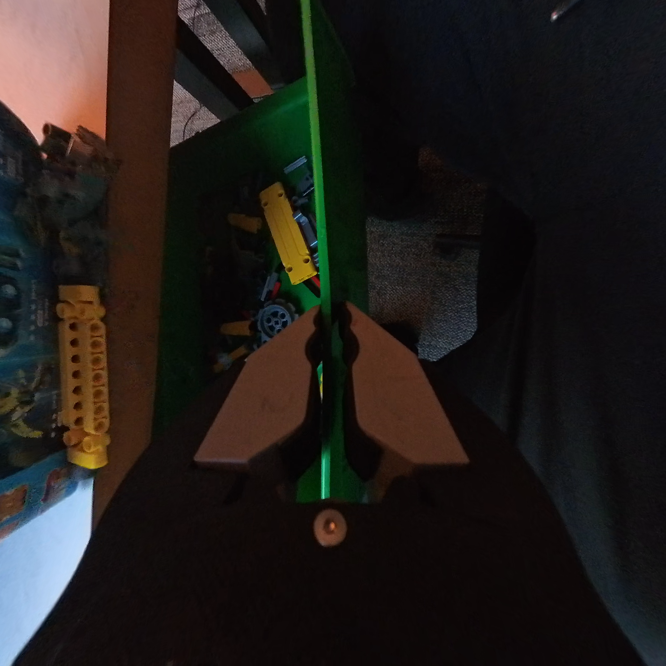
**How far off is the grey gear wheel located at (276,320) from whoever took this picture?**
228 mm

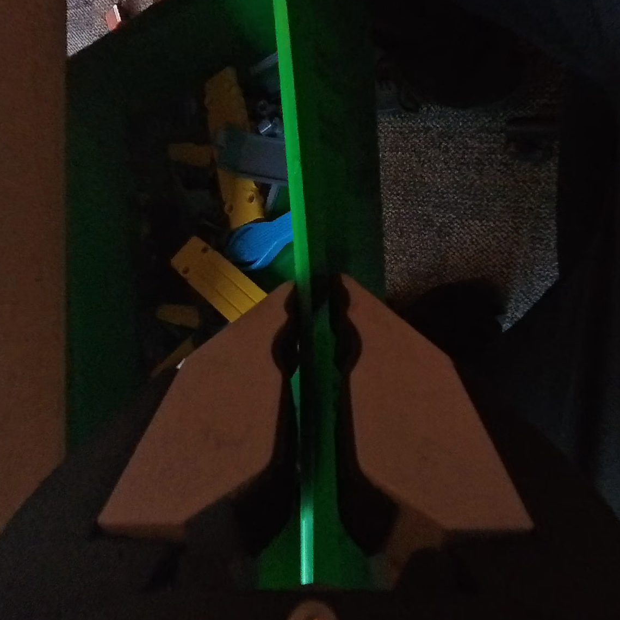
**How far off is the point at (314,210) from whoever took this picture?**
127 mm

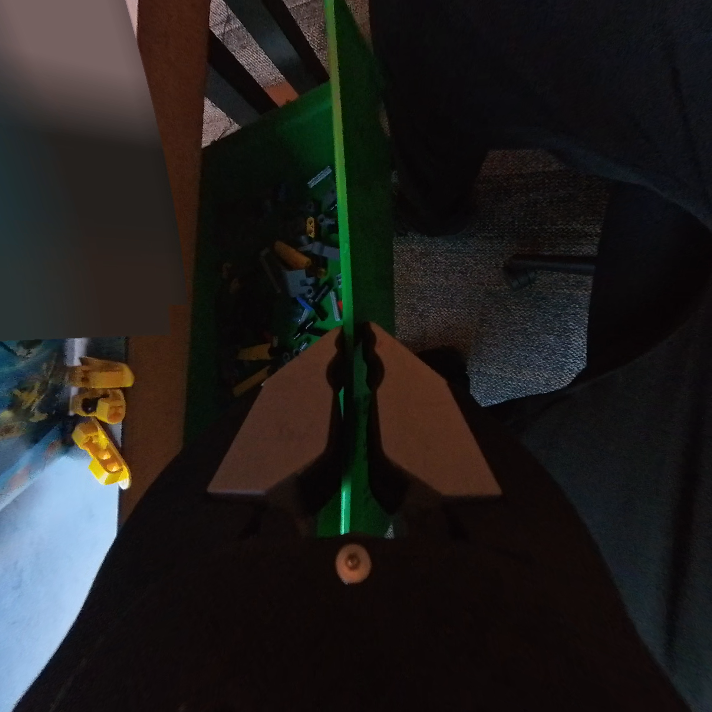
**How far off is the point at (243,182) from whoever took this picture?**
222 mm

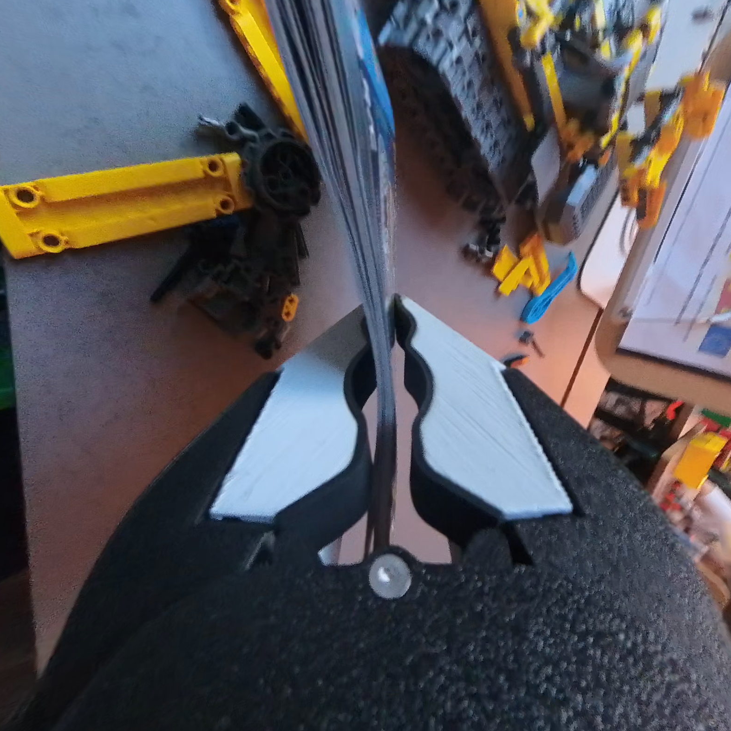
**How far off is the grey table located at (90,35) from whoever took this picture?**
128 mm

